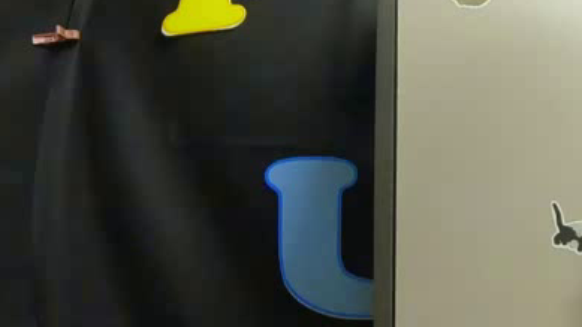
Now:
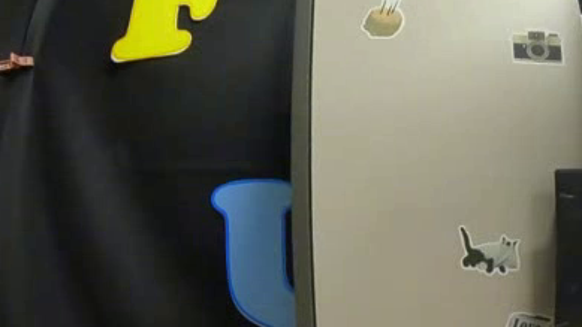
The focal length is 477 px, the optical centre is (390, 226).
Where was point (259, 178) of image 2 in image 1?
[316, 156]
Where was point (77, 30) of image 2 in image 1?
[125, 4]
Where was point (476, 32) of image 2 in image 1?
[565, 6]
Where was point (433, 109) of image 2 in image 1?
[524, 81]
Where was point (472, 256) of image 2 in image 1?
[563, 233]
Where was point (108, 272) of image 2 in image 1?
[152, 251]
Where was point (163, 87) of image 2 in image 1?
[215, 62]
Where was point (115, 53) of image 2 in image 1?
[166, 26]
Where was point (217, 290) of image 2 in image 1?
[268, 271]
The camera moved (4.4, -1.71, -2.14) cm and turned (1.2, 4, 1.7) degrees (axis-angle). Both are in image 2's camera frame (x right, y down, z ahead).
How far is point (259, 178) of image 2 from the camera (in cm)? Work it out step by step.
Match in image 1: (316, 156)
Lens distortion: too large to triangulate
Depth by eye ≈ 80.6 cm
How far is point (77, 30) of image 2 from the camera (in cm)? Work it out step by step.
Match in image 1: (125, 4)
Lens distortion: too large to triangulate
Depth by eye ≈ 77.6 cm
